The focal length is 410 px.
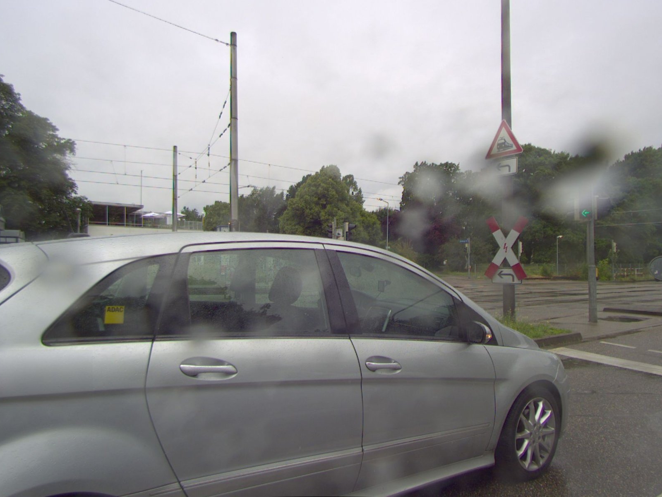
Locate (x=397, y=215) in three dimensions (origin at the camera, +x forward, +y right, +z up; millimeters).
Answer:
(56799, 9177, 4330)

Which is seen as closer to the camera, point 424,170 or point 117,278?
point 117,278

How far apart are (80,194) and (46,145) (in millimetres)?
5639

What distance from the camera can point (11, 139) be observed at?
37880 millimetres

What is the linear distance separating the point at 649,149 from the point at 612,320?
83.7m

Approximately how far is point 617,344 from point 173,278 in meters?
7.68

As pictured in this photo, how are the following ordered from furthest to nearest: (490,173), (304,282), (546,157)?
1. (490,173)
2. (546,157)
3. (304,282)

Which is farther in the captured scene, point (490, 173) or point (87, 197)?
point (87, 197)

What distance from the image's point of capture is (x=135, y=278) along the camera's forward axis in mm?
1779

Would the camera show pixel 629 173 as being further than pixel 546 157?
Yes

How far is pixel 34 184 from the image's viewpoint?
1514 inches

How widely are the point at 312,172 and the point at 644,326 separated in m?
59.5

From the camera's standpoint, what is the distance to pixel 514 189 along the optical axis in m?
55.4

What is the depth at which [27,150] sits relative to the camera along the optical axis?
3838 cm

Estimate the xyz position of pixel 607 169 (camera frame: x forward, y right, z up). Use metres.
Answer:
(67.32, 45.03, 12.31)

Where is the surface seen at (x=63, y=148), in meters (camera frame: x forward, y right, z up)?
(52.15, -34.66, 12.46)

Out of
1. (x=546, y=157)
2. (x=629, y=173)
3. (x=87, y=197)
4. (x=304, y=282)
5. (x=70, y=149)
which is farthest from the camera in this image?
(x=629, y=173)

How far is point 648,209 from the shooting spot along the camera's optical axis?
59797mm

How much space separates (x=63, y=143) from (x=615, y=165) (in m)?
89.9

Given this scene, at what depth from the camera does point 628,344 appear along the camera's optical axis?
6.85m

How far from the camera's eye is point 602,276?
3546 cm

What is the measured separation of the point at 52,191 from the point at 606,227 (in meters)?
78.6

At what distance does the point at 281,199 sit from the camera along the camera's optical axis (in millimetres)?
77836
